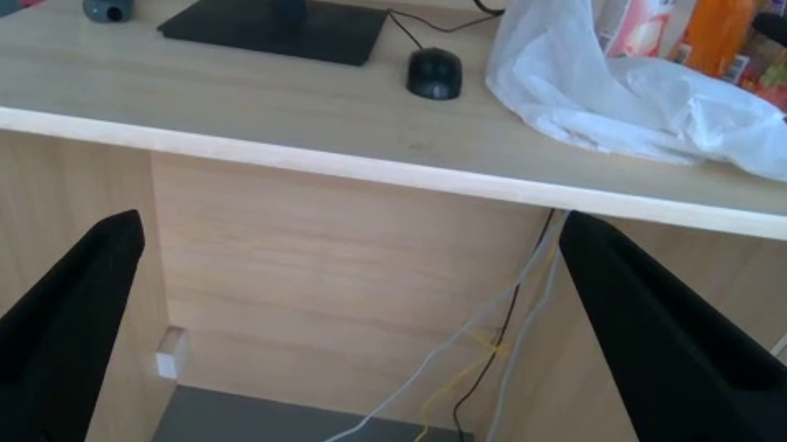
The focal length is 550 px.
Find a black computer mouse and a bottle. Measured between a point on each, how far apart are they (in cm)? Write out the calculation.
Black computer mouse: pixel (436, 68), depth ≈ 51.0 cm
Bottle: pixel (721, 17), depth ≈ 49.7 cm
Offset across the image ≈ 26.1 cm
Depth offset = 51.0 − 49.7 = 1.3 cm
Distance = √(offset across the image² + depth offset²) = √(26.1² + 1.3²) = 26.1 cm
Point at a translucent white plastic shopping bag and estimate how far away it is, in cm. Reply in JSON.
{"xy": [631, 106], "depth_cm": 41.7}
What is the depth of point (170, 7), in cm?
66.8
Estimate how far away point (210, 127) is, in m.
0.415
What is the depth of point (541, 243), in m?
0.970
